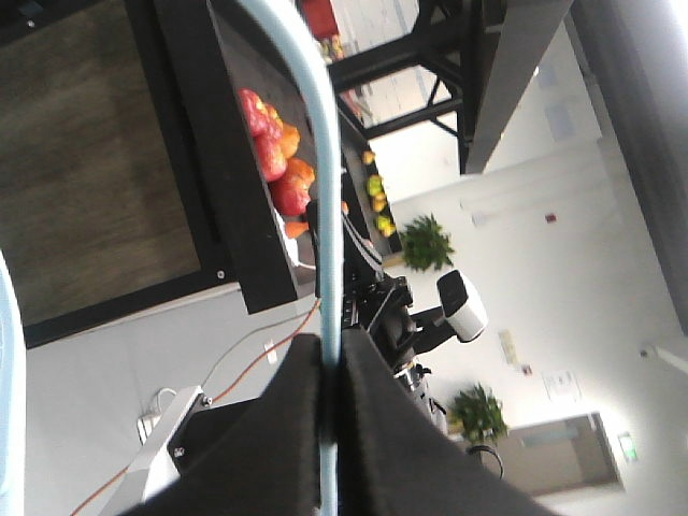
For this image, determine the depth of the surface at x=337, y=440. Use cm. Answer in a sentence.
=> The scene depth at the surface at x=337, y=440 is 11.8 centimeters.
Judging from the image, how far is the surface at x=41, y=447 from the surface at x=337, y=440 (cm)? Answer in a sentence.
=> The distance from the surface at x=41, y=447 to the surface at x=337, y=440 is 143.5 centimeters.
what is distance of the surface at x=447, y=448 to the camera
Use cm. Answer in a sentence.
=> The distance between the lens and the surface at x=447, y=448 is 7.3 centimeters.
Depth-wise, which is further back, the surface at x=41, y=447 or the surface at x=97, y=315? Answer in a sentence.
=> From the camera's viewpoint, the farther of the surface at x=41, y=447 and the surface at x=97, y=315 is the surface at x=41, y=447.
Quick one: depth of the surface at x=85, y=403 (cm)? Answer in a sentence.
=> The estimated depth of the surface at x=85, y=403 from the camera is 145.1 centimeters.
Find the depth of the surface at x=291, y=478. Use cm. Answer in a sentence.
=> Relative to the camera, the surface at x=291, y=478 sits at a depth of 6.5 centimeters.
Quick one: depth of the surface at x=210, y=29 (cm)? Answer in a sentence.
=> The range from the camera to the surface at x=210, y=29 is 98.3 centimeters.
